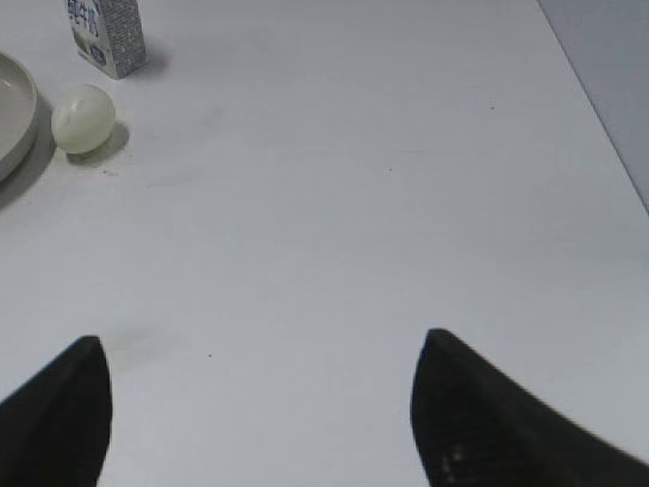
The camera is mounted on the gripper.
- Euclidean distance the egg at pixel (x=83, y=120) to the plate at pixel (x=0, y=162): 0.069 meters
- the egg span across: 0.048 meters
